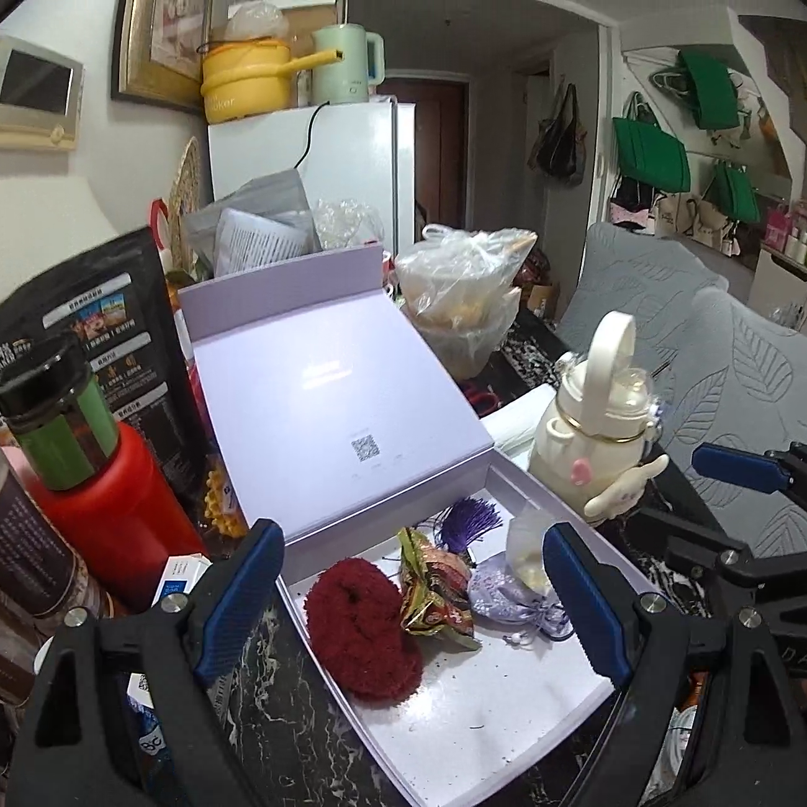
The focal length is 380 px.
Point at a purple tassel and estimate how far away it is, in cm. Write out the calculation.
Position in the image: (468, 519)
Edges: (451, 506), (478, 538)
Size in the image = sqrt((478 - 451)^2 + (538 - 506)^2) = 42 px
Actual size ≈ 3.9 cm
Distance from the camera = focal length * actual size / size in the image = 380 * 3.9 / 42 = 35.3 cm
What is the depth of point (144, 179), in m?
0.500
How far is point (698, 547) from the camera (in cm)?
10.1
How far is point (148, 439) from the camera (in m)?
0.282
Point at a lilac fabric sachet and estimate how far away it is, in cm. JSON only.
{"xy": [504, 599], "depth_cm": 25.1}
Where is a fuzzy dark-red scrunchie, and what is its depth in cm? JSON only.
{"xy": [359, 623], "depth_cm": 22.5}
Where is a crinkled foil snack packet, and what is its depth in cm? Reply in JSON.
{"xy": [433, 595], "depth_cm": 22.4}
